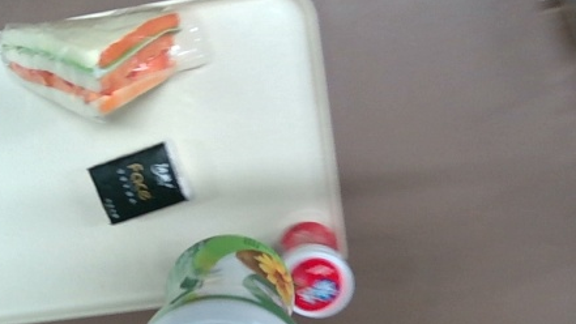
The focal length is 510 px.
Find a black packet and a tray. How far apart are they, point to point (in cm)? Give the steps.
Black packet: at (137, 184), depth: about 42.6 cm
Tray: at (30, 250), depth: about 47.7 cm
Offset in the image plane: about 13.0 cm
Depth offset = 47.7 - 42.6 = 5.1 cm
Straight-line distance = sqrt(offset in the image plane^2 + depth offset^2) = sqrt(13.0^2 + 5.1^2) = 14.0 cm
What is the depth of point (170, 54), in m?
0.421
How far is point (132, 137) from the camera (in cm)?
44.7
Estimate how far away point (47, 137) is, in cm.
45.0
